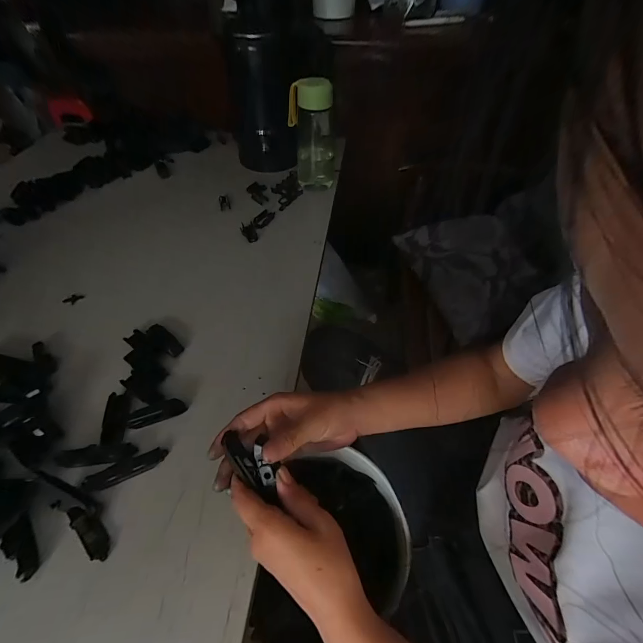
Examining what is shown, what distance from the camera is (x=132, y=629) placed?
0.291 m

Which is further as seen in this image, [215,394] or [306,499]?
[215,394]

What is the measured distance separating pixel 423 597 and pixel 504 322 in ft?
1.772

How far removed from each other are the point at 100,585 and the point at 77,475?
111 mm

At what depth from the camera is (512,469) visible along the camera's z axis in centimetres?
29.8

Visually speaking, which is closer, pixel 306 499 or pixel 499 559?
pixel 306 499

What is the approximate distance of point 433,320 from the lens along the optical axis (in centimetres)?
76.6

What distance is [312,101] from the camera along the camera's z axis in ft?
1.971

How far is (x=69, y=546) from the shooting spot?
0.317 metres

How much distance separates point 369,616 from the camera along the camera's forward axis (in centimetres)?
24.0

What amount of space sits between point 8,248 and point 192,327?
1.276 ft

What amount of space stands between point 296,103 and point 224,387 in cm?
52.1

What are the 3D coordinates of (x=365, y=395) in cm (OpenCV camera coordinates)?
(4.5, 7.4, 33.7)

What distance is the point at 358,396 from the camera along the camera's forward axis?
1.095ft

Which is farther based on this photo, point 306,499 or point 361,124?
point 361,124

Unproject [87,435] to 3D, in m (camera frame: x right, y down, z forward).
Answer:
(-0.271, 0.131, 0.389)

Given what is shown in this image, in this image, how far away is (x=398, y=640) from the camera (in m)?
0.255

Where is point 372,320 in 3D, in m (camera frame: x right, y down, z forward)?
(0.182, -0.004, 1.189)

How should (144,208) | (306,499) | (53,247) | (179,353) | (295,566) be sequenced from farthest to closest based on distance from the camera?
(144,208) > (53,247) > (179,353) > (306,499) > (295,566)

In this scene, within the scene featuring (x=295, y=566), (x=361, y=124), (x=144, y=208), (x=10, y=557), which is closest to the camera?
(x=295, y=566)

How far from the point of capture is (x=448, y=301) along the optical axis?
0.764m

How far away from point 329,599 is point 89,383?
0.376 m

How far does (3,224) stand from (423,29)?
37.37 inches
